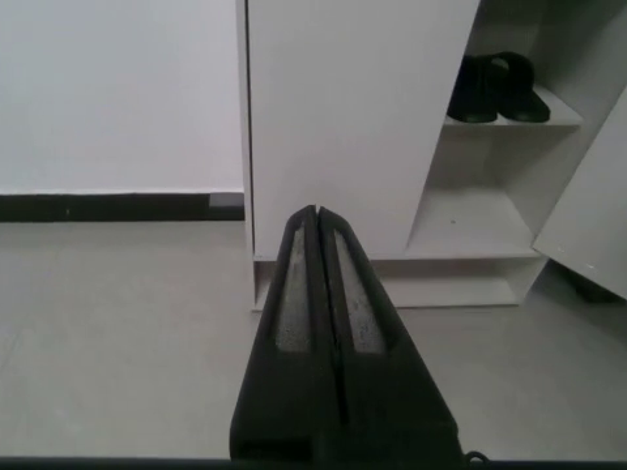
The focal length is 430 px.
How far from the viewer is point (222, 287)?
2.759 ft

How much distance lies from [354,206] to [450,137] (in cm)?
37.6

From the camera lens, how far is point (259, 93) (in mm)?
500

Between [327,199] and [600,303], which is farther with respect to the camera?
[600,303]

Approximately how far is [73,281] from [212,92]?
464 mm

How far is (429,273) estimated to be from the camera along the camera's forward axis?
88.2cm

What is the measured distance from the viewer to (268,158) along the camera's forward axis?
56.3 cm

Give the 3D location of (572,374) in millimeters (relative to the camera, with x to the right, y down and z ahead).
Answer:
(452, 244, 777)

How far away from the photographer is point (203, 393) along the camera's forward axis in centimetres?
68.7

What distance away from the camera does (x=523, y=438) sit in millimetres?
685

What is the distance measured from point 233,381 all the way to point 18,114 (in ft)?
2.099

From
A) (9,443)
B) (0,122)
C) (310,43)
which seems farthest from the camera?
(0,122)

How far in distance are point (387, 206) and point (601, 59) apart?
0.362 m

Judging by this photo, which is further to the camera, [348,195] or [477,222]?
[477,222]

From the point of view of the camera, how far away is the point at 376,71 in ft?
1.660

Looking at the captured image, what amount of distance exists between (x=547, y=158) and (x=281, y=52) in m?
0.515

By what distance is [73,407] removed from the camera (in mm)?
648

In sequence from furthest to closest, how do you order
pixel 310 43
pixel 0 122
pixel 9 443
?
pixel 0 122 > pixel 9 443 > pixel 310 43

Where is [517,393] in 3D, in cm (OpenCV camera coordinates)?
(34.0, 26.6, 73.7)

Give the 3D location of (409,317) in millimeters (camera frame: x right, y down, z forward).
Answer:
(180, 158, 828)

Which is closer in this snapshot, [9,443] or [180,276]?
[9,443]

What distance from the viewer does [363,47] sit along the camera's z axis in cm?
48.6

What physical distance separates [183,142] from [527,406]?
2.554 feet
